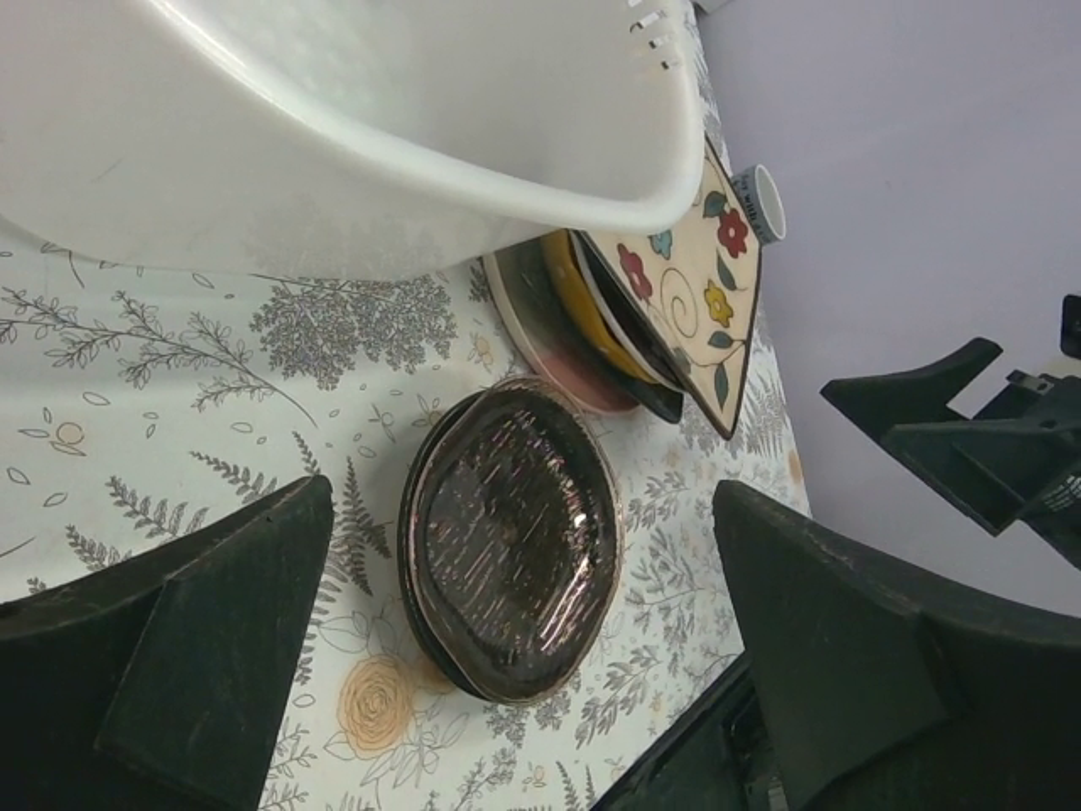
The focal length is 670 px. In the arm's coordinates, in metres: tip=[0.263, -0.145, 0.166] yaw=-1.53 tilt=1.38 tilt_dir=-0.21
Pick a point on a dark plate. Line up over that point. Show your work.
Dark plate: at (512, 533)
Spot straight below the gripper: (203, 557)
Error right in the picture ~ 0.137 m
Error up in the picture ~ 0.027 m
Picture right, in the arm's axes = (cos(yaw), sin(yaw)) = (cos(-1.53), sin(-1.53)) = (0.041, -0.999)
Picture up, in the arm's axes = (-sin(yaw), cos(yaw)) = (0.999, 0.041)
Move = error right * picture right + error up * picture up = 0.137 * (0.041, -0.999) + 0.027 * (0.999, 0.041) = (0.033, -0.136) m
Goal = tip + move = (0.263, -0.145) + (0.033, -0.136) = (0.296, -0.281) m
Distance to move = sqrt(0.033**2 + (-0.136)**2) = 0.140 m
Lined up before the move (within 0.02 m)? 0.140 >= 0.02, so no
